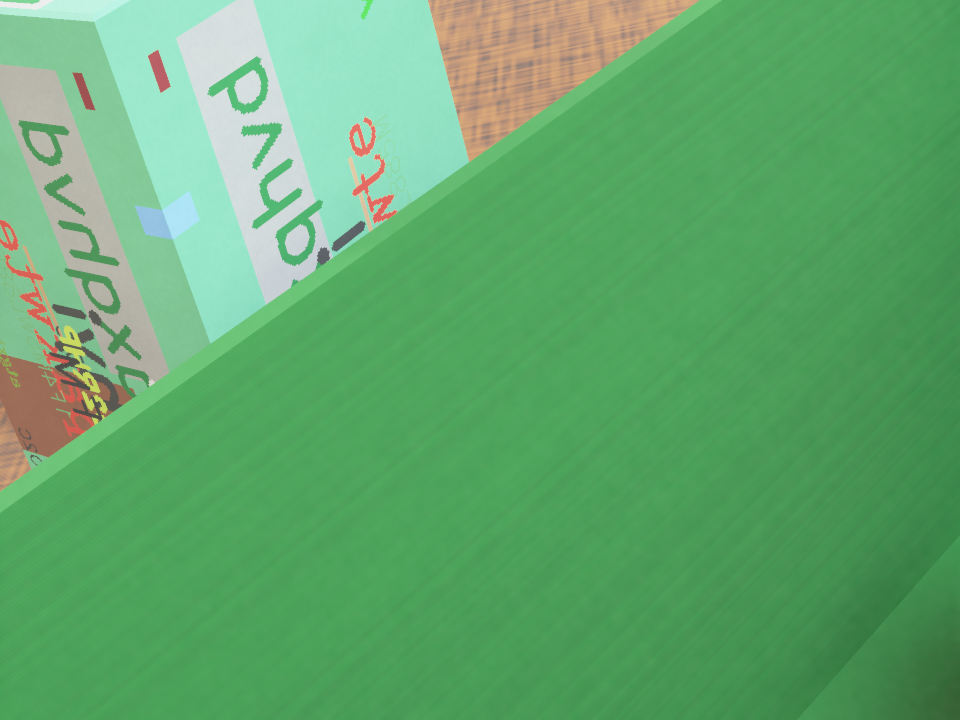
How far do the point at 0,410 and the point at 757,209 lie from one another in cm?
34.5

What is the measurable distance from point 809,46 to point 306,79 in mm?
111

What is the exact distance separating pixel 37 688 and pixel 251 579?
0.038m

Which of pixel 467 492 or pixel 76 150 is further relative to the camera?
pixel 467 492

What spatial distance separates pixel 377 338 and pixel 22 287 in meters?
0.070

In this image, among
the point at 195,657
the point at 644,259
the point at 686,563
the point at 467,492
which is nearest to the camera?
the point at 195,657

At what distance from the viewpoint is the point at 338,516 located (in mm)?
285

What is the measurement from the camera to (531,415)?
1.033 ft

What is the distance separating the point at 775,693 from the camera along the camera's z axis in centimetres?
39.7

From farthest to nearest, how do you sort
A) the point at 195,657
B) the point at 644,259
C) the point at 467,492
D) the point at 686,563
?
the point at 686,563 > the point at 644,259 > the point at 467,492 > the point at 195,657

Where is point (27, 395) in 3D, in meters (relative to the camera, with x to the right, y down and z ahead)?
(-0.083, 0.007, 0.333)

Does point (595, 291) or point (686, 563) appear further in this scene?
point (686, 563)

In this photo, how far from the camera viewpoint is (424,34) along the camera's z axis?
12.36 inches

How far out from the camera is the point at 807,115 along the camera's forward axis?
358 millimetres

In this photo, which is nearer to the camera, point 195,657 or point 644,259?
point 195,657

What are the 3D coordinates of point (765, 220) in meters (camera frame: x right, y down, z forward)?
(0.056, -0.027, 0.355)

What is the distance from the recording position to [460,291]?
295 mm

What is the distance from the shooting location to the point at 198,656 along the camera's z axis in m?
0.270

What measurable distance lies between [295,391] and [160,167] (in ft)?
0.129

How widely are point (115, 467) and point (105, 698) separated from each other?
1.35 inches

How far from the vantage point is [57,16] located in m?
0.263

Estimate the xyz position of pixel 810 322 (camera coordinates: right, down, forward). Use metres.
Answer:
(0.068, -0.008, 0.375)

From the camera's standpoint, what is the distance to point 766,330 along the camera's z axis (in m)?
0.364
